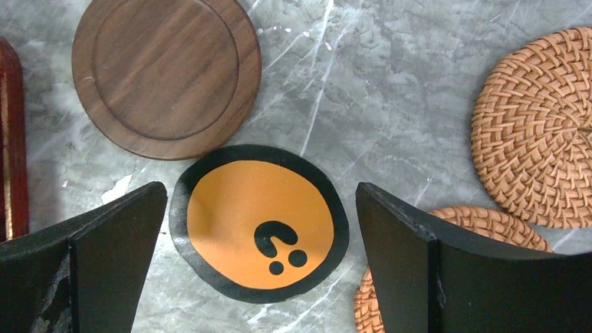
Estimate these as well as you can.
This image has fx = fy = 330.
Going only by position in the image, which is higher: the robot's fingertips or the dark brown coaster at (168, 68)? the dark brown coaster at (168, 68)
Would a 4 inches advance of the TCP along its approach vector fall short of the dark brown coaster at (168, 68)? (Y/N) N
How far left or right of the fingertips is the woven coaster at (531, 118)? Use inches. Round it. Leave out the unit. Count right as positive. +5
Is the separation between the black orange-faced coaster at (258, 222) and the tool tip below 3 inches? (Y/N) Y
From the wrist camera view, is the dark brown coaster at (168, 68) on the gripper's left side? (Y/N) Y
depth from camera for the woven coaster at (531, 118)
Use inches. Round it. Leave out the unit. 6
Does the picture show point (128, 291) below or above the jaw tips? below
